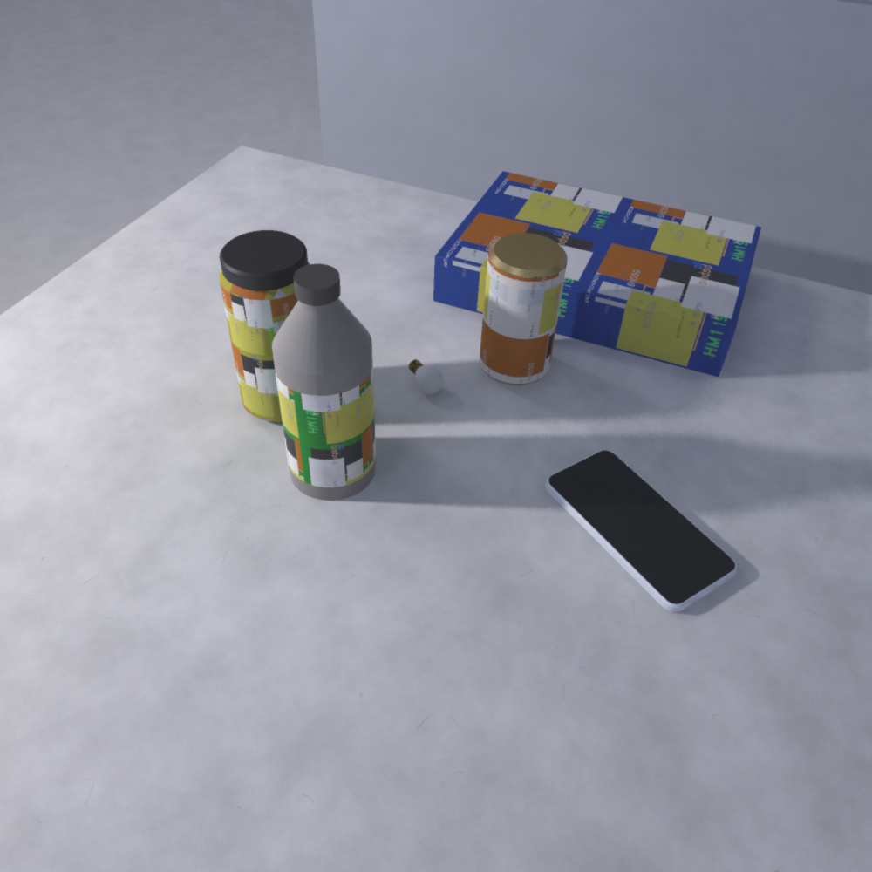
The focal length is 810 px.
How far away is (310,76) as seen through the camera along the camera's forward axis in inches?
127.06

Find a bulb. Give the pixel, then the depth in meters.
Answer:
(426, 377), 0.709 meters

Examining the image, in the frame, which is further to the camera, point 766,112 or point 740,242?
point 766,112

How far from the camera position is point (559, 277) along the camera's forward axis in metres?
0.667

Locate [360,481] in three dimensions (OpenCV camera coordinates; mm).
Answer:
(-59, 36, 632)

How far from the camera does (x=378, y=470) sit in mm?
657

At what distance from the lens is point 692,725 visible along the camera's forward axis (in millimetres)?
508

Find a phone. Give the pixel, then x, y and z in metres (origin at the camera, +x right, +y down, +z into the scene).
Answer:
[641, 530], at (0.155, 0.071, 0.609)

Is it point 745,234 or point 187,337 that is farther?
point 745,234

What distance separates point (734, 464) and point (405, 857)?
1.337 feet

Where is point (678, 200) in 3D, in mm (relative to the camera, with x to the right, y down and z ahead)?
(335, -324, 1116)

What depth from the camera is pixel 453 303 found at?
0.820 meters

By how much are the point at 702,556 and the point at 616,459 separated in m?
0.108

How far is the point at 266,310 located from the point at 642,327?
350mm

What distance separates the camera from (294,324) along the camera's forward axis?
542 mm

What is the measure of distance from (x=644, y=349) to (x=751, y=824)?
0.429 meters

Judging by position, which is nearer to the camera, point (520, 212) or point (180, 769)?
point (180, 769)

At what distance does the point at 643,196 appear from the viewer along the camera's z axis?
1.133 meters

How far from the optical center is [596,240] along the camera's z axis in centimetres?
82.1
